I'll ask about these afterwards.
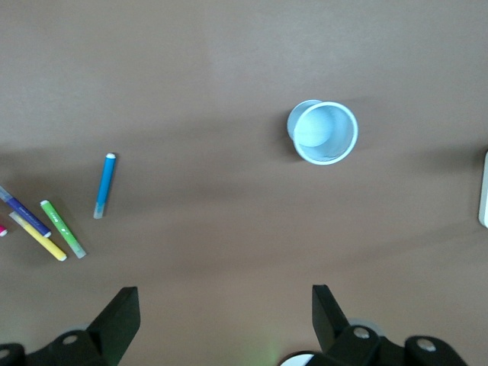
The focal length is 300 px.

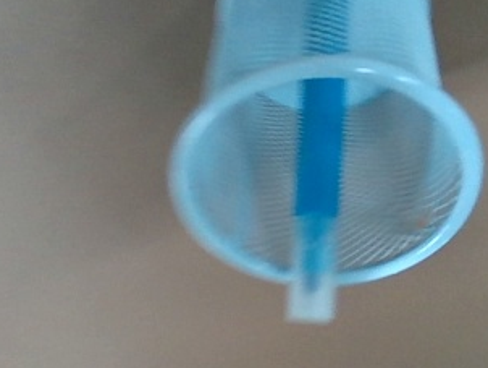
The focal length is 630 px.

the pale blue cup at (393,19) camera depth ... 0.189 m
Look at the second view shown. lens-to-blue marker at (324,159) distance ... 0.220 m
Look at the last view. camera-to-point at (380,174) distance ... 0.244 m
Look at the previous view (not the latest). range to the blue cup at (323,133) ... 0.506 m
